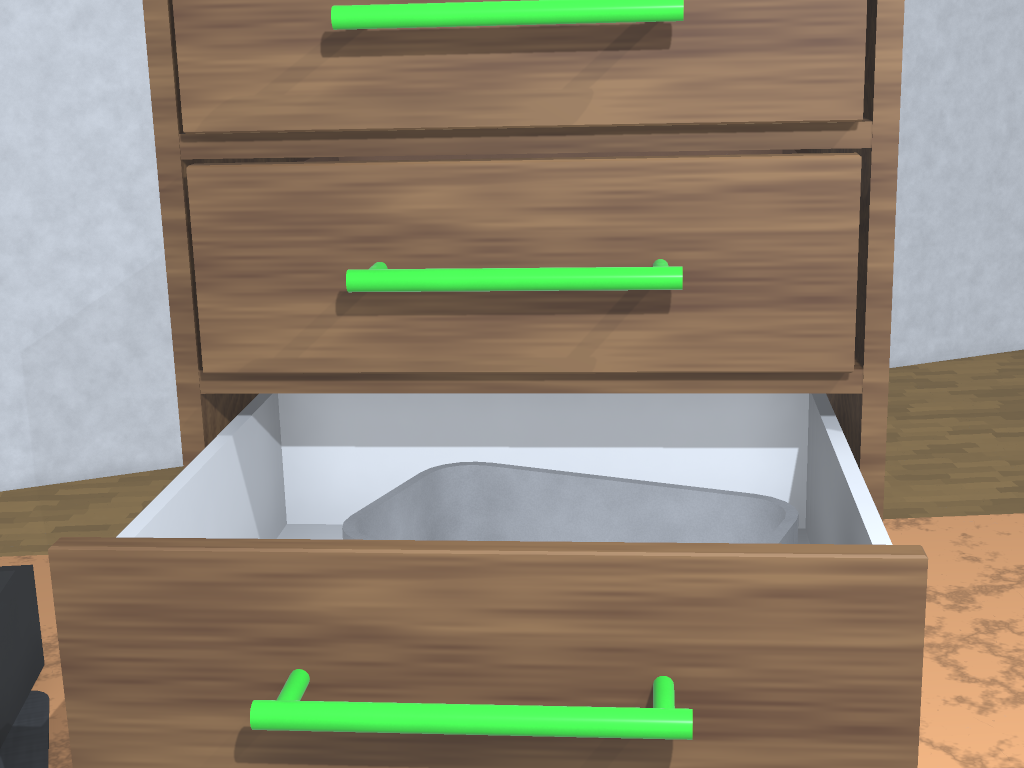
Tell me the distance between the camera and the spot at [905, 148].

4.79 m.

From the camera's point of view, how much farther is the spot at [20, 107] than the spot at [362, 356]?

My estimate is 2.99 m.

Depth difference? the spot at [909, 432] vs. the spot at [539, 140].

The spot at [909, 432] is farther by 3.53 m.

Which is at a greater distance from the camera, the spot at [565, 84] or the spot at [164, 293]?

The spot at [164, 293] is further away.

